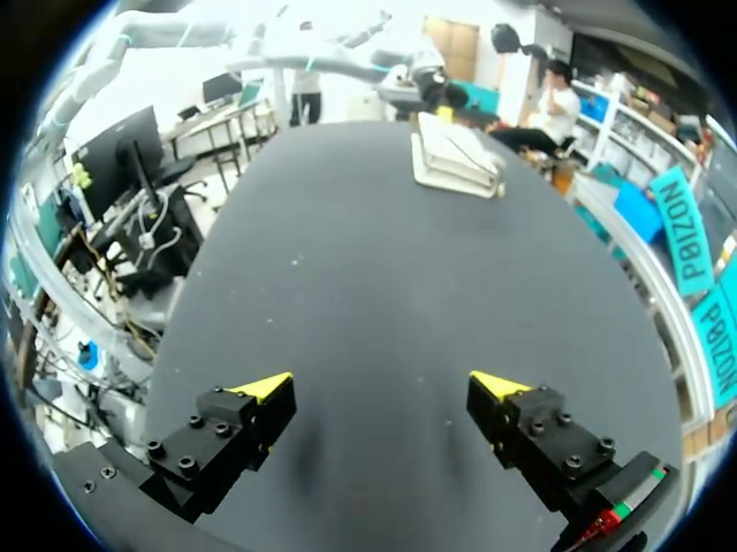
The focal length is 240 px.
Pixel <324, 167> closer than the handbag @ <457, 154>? no
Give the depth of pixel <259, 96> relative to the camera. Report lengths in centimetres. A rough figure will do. around 136 centimetres
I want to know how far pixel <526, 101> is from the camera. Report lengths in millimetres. around 2103 millimetres
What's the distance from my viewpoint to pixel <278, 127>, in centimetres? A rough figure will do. around 155 centimetres
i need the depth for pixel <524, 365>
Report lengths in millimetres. around 187 millimetres
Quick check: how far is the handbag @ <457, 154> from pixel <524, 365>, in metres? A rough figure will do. around 0.32 metres
